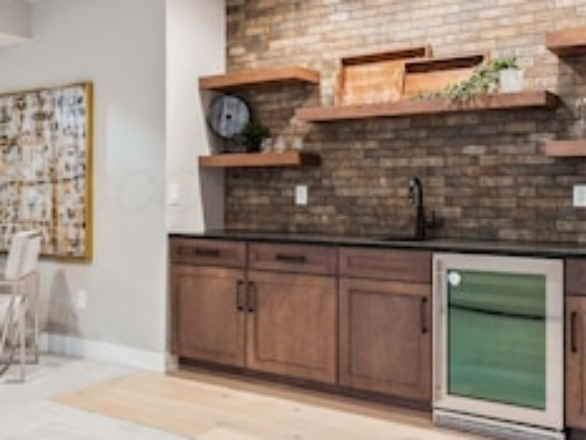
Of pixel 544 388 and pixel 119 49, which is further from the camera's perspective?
pixel 119 49

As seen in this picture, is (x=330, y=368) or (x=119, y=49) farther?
(x=119, y=49)

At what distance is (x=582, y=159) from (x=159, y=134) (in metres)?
2.55

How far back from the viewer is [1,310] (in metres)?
4.40

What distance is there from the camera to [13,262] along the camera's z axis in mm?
4431

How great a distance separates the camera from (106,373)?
476cm

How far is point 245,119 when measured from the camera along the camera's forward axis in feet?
16.7

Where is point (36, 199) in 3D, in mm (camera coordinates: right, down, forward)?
(-1997, -161, 5455)

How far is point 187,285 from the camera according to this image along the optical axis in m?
4.76

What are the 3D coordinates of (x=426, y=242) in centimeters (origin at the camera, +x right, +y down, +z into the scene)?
(70, 11, 404)

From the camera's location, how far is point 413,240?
4328 millimetres

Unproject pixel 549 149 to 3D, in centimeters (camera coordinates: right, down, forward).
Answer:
(129, -37, 383)

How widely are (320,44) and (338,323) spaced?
1921 mm

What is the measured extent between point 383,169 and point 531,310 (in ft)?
4.69

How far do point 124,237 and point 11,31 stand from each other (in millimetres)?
1869

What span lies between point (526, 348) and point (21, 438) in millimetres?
2455

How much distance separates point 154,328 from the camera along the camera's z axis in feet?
15.9

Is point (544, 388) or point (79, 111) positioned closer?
point (544, 388)

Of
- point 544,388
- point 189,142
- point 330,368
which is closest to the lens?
point 544,388

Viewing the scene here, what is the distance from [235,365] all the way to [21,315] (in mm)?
1397

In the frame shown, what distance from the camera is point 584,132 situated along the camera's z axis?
4.06 m

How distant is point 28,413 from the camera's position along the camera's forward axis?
12.6 ft

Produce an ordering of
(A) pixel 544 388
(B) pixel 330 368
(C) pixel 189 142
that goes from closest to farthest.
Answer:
(A) pixel 544 388 < (B) pixel 330 368 < (C) pixel 189 142
